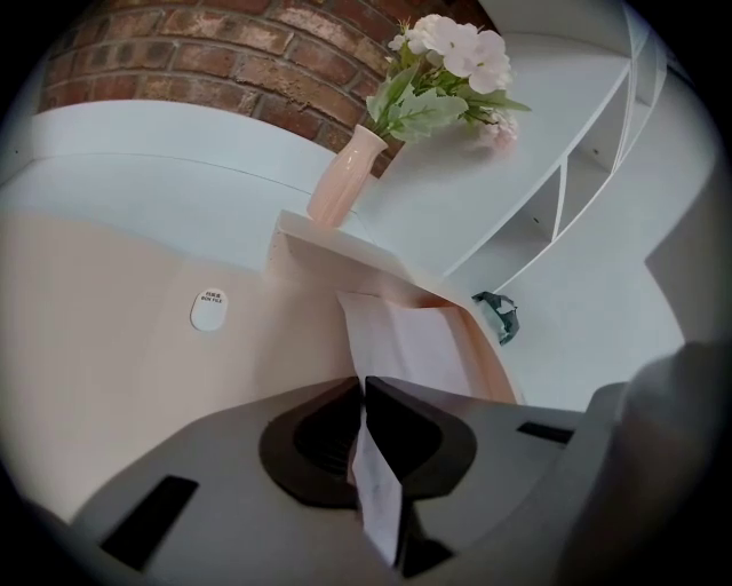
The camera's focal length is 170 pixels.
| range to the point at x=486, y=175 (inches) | 5.7 |
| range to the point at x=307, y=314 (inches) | 4.6 |
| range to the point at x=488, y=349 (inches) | 5.6 |
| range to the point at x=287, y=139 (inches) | 7.4 |
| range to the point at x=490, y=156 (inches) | 5.4 |
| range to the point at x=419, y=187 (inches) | 8.5 |
